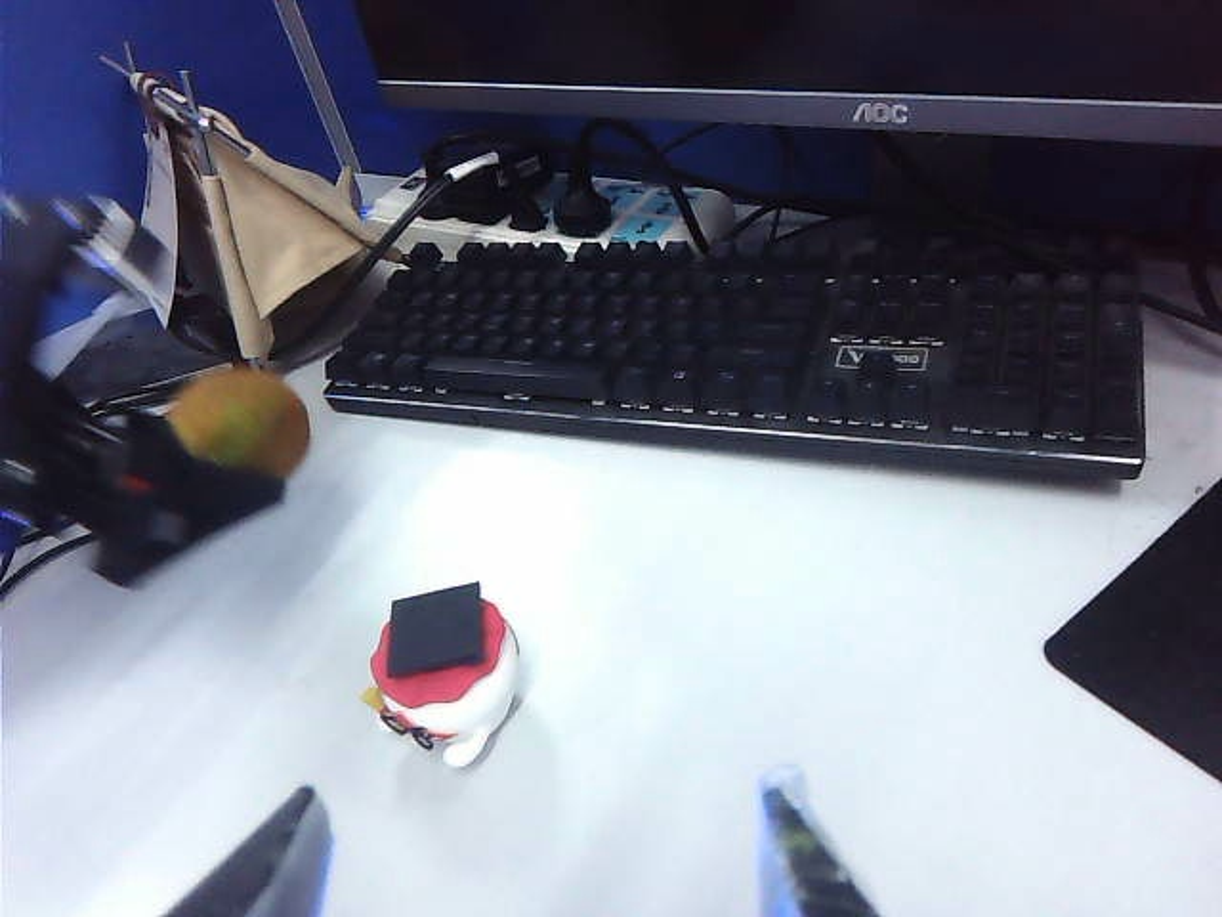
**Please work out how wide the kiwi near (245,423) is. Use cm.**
Around 5.5 centimeters.

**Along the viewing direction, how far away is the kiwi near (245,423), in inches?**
Around 14.0 inches.

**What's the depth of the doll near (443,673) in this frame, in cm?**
Around 31.8 centimeters.

